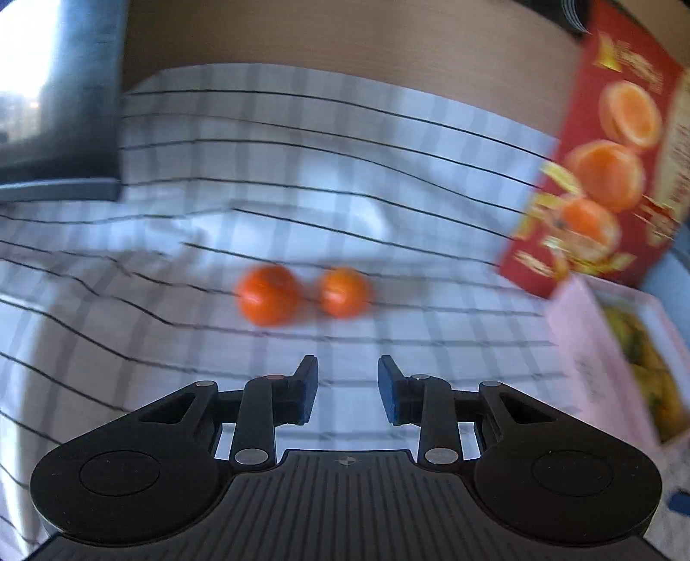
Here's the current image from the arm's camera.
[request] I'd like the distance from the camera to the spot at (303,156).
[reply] About 0.266 m
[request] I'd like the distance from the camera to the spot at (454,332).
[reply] About 0.270 m
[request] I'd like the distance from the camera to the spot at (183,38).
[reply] About 0.214 m
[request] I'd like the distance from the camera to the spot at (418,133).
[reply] About 0.302 m
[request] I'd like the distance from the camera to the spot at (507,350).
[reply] About 0.263 m
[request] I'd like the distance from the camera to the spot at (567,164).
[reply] About 0.243 m
